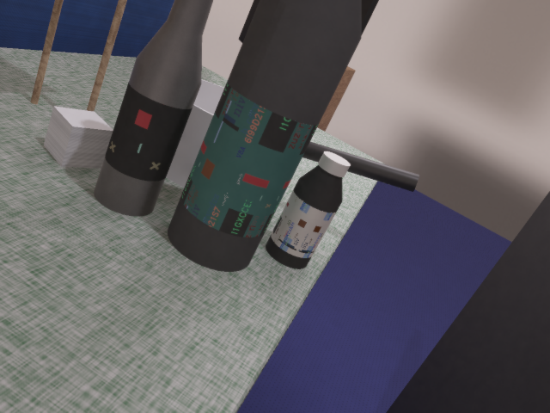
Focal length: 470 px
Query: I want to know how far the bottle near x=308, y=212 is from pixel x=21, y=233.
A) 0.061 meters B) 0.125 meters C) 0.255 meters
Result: C)
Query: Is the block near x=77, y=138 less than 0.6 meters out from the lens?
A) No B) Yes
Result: B)
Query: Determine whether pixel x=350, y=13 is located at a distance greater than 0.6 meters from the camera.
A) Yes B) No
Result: B)
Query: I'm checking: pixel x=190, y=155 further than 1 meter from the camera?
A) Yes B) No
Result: B)
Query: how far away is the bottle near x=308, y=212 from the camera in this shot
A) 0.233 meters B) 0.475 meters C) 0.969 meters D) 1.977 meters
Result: B)
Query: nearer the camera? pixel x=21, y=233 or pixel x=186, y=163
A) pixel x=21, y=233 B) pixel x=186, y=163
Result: A)
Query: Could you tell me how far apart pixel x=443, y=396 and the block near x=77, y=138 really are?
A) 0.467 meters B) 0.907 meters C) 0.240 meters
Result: B)
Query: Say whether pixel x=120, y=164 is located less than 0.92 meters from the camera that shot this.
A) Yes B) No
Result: A)
